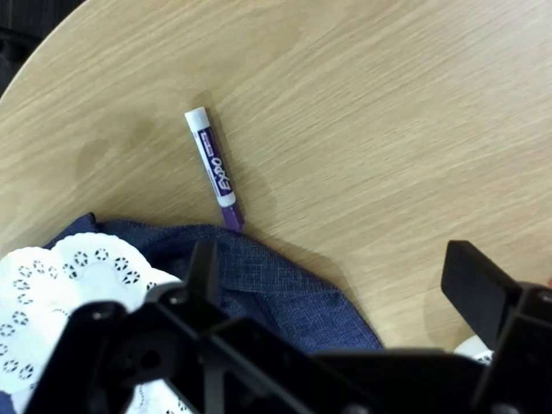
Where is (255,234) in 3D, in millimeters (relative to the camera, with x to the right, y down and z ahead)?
(-21, 27, 419)

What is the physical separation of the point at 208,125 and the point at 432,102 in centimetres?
19.0

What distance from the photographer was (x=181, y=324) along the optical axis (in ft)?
0.34

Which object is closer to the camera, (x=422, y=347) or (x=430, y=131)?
(x=430, y=131)

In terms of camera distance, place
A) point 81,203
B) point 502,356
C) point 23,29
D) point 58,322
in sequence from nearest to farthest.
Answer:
point 502,356 < point 58,322 < point 81,203 < point 23,29

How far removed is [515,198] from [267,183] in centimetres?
21.4

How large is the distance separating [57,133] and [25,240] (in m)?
0.14

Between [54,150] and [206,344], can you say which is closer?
[206,344]

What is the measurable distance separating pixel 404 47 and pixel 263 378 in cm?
32.6

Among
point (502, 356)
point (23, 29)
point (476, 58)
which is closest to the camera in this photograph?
point (502, 356)

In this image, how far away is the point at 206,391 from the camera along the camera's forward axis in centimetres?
9.8

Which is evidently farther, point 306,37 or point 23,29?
point 23,29

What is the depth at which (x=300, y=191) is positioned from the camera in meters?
0.40

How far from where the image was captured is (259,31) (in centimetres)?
35.3

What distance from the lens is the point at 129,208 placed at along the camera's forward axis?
427 mm

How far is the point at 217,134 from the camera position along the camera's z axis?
0.39 metres

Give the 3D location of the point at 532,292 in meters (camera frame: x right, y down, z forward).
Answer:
(0.072, 0.024, 0.123)

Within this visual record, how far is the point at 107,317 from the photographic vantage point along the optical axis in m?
0.10

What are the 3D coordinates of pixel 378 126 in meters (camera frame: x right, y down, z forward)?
(0.087, -0.069, 0.368)

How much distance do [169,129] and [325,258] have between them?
195 millimetres

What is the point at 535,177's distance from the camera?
36.6 centimetres

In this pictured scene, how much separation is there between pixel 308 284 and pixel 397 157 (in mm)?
141

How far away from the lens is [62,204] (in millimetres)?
435
